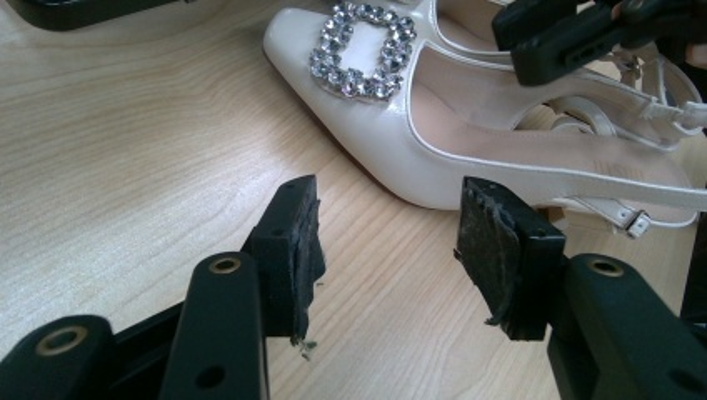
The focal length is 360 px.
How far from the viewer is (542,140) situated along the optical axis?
0.20 meters

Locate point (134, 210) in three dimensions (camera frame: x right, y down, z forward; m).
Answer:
(-0.082, 0.004, 0.136)

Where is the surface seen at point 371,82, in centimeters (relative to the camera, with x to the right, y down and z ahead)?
(0.8, -5.0, 15.5)

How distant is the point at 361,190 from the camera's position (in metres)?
0.18

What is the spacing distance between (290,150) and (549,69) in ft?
0.41

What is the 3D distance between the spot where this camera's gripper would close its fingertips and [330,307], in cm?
6.1

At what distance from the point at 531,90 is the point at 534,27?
32 mm

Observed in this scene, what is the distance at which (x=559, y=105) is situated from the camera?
7.98 inches

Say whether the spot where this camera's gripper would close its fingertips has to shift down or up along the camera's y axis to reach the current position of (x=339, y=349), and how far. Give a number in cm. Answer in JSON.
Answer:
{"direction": "down", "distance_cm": 5.6}

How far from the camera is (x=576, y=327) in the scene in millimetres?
69

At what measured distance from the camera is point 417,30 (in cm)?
17.4

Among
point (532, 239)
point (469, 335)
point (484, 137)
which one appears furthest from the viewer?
point (484, 137)

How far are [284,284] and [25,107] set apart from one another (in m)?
0.13

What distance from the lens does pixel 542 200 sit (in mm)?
170

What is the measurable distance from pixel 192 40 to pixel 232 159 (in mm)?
65

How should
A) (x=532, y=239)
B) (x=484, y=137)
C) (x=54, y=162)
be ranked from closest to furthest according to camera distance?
(x=532, y=239) < (x=54, y=162) < (x=484, y=137)

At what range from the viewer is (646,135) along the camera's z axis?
0.19 metres

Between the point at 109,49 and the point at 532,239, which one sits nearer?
the point at 532,239

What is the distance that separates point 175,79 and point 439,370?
0.18 m

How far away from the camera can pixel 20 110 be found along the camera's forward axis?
132 millimetres

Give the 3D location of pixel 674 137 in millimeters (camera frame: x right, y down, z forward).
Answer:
(168, -32, 187)

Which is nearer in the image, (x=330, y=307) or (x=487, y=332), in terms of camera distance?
(x=330, y=307)

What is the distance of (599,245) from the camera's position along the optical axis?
0.840 ft

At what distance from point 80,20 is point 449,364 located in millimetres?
221

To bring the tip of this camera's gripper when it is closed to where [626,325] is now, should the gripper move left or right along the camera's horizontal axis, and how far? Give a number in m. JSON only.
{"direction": "right", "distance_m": 0.032}

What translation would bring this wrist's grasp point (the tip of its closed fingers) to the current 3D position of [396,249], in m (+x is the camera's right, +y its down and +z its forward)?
(0.011, 0.018, 0.068)

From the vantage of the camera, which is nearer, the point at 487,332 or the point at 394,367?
the point at 394,367
